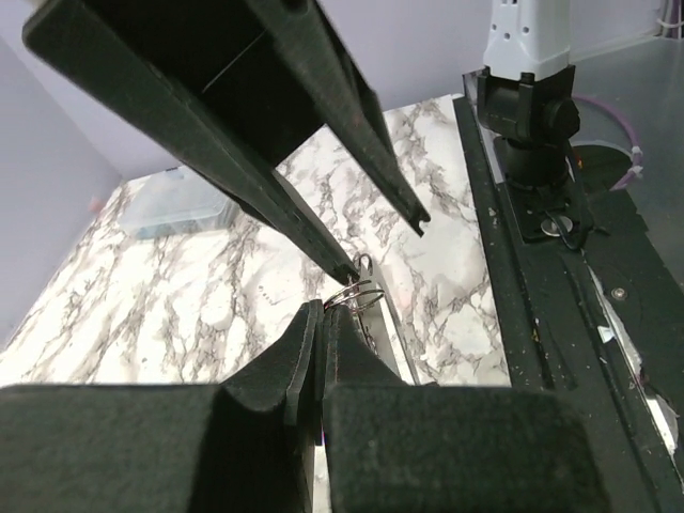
does pixel column 589, row 245 sit further than 76 cm away from the lens
Answer yes or no.
No
How far is pixel column 152, row 368 away from pixel column 420, row 277?
33.5 cm or so.
How far is pixel column 600, row 52 located from pixel column 232, row 219?
Straight line: 62.3 cm.
Say whether pixel column 600, row 52 sits closer to the lens than pixel column 152, row 368 does. Answer yes or no.
No
Is it the case that pixel column 290, row 466 lies farther from the camera than pixel column 420, row 277? Answer yes or no.
No
